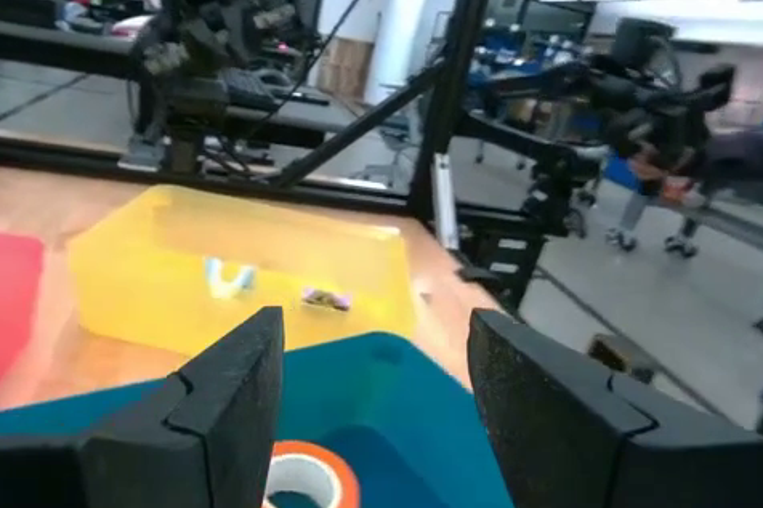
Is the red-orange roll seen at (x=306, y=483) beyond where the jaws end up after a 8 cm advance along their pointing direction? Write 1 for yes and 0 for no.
1
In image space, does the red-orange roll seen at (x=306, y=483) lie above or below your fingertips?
below
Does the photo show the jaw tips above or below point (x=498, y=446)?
above
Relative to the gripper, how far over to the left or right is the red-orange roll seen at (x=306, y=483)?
left 2.0 cm
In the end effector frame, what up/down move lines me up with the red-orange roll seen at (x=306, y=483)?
down 16.7 cm
